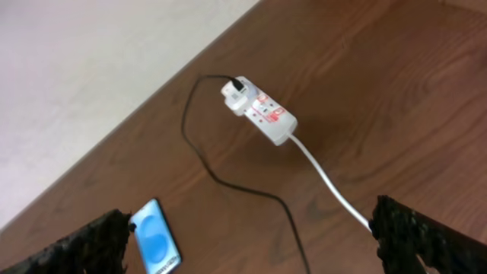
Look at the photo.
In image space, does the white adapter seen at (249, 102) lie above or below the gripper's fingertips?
Above.
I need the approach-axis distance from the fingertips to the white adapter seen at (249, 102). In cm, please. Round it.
About 43 cm.
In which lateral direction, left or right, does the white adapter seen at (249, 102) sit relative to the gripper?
Right.
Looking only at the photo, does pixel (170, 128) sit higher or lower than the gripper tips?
Higher.
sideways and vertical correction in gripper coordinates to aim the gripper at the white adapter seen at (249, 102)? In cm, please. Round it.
Right by 1 cm; down by 8 cm.
